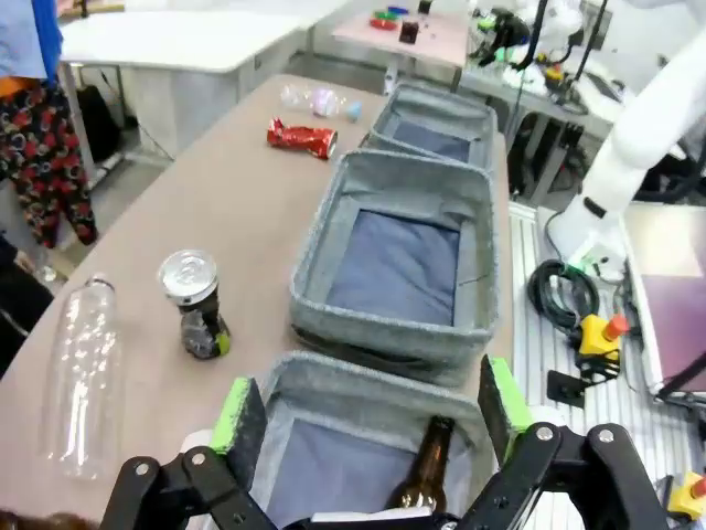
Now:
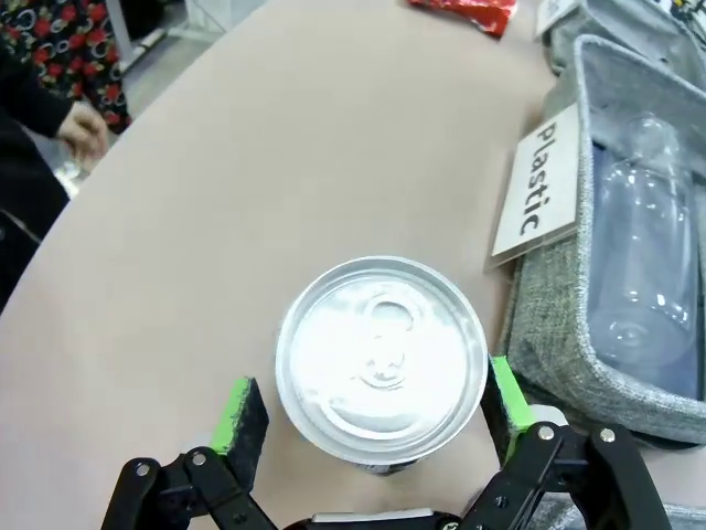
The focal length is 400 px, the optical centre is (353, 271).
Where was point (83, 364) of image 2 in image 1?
[90, 336]
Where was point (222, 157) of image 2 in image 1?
[161, 243]
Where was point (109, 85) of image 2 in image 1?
[81, 202]
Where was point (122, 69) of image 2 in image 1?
[90, 188]
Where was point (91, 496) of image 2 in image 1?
[87, 396]
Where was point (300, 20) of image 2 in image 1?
[206, 164]
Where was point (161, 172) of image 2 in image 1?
[131, 251]
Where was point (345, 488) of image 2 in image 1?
[210, 383]
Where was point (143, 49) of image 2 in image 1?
[105, 171]
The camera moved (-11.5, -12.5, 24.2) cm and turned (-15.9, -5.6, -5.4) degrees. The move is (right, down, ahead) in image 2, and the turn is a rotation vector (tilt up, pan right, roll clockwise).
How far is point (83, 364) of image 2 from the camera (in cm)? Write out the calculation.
Match in image 1: (90, 336)
Lens distortion: too large to triangulate
Estimated depth ≈ 20.0 cm
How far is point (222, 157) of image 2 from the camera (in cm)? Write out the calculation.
Match in image 1: (161, 243)
Lens distortion: too large to triangulate
Estimated depth ≈ 26.9 cm
